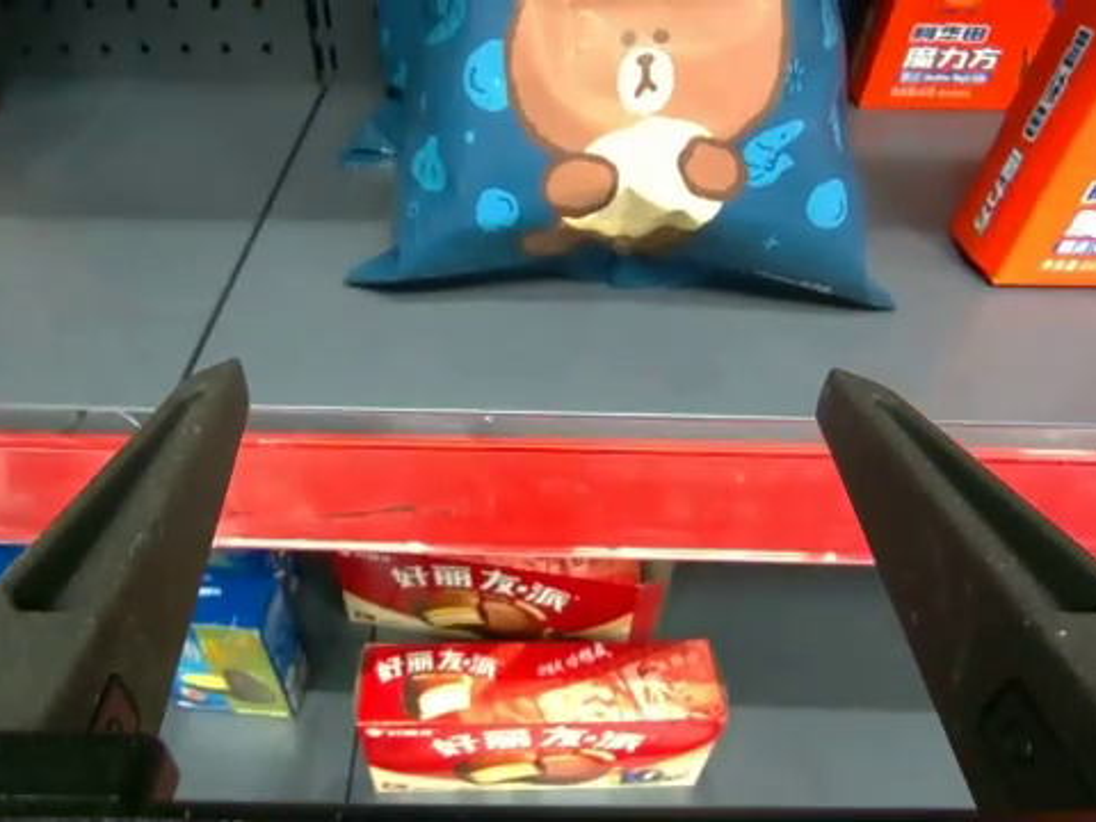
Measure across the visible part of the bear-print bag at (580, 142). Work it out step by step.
Physical size ≈ 15.0 cm
Edges: (399, 135), (849, 153)
Size in the image = sqrt((849 - 399)^2 + (153 - 135)^2) = 450 px
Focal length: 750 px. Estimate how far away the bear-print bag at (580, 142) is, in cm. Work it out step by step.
Distance from the camera = focal length * physical size / size in the image = 750 * 15.0 / 450 = 25.0 cm
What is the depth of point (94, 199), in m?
0.350
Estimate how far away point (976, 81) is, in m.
0.375
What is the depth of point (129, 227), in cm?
33.1
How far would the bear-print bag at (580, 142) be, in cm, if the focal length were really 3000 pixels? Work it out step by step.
Distance from the camera = focal length * physical size / size in the image = 3000 * 15.0 / 450 = 100.0 cm
